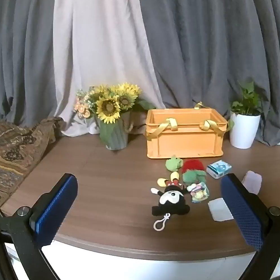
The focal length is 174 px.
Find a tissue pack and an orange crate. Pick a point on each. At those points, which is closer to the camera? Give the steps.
Tissue pack: pixel (220, 169), depth ≈ 50.9 cm
Orange crate: pixel (184, 134), depth ≈ 59.7 cm
Compare the depths: 50.9 < 59.7
Answer: tissue pack
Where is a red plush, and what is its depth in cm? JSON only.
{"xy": [193, 165], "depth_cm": 49.0}
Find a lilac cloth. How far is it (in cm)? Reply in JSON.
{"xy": [253, 181], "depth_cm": 42.2}
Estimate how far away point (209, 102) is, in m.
0.75
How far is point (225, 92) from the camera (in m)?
0.72
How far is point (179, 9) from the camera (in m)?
0.60
